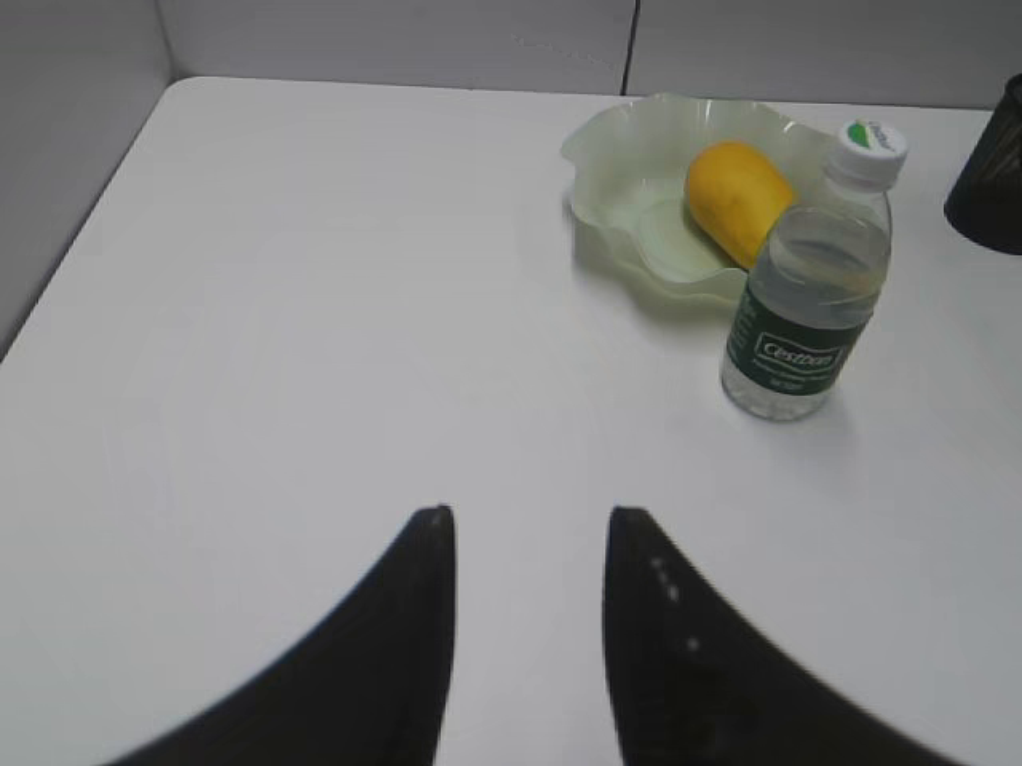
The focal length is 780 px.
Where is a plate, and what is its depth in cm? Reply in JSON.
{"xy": [633, 152], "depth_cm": 58.5}
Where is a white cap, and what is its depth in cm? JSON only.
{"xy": [867, 150], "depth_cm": 34.0}
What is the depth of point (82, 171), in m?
0.539
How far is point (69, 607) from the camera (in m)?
0.360
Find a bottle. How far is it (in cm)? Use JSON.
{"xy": [818, 275], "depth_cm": 37.9}
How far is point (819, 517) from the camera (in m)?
0.409
